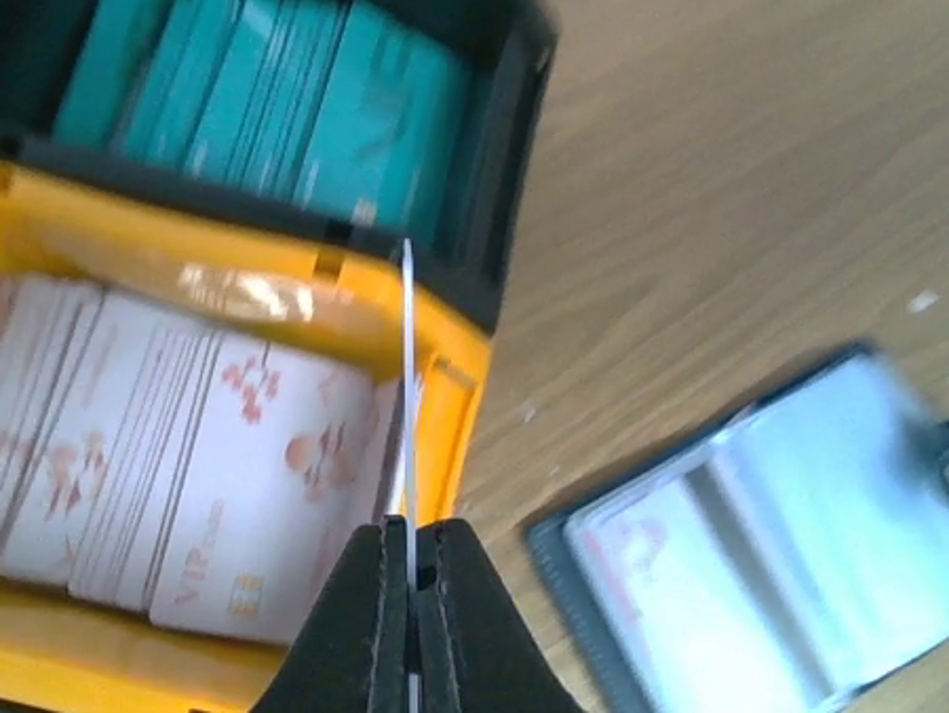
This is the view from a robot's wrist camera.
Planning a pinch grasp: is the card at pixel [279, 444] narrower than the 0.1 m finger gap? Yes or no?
Yes
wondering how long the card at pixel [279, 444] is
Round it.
Around 0.09 m
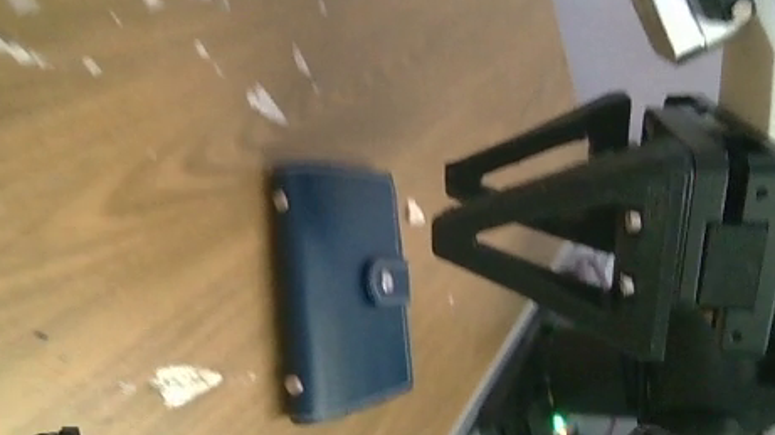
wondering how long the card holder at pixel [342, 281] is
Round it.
Around 0.10 m
